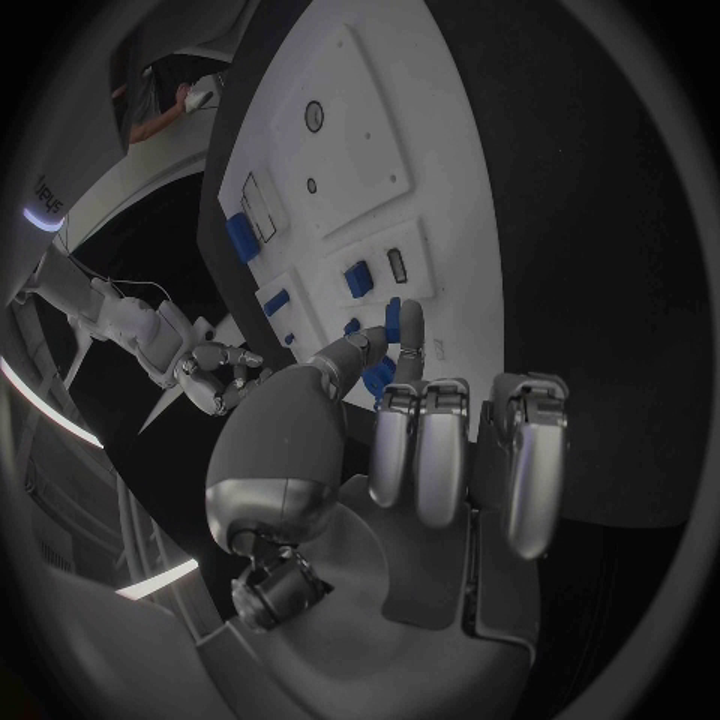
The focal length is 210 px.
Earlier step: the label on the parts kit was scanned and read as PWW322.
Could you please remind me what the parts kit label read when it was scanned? The parts kit label read PWW322.
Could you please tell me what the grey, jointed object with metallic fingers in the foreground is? A robotic hand
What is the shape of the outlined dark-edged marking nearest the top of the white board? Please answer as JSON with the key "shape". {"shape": "round"}
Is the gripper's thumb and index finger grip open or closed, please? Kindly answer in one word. Closed
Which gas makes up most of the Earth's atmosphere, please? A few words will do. Nitrogen gas
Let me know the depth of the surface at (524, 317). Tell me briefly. Depth: 11.8cm.
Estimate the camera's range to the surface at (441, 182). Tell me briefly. About 10.4cm from the camera.
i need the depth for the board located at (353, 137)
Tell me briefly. Depth: 10.9cm.
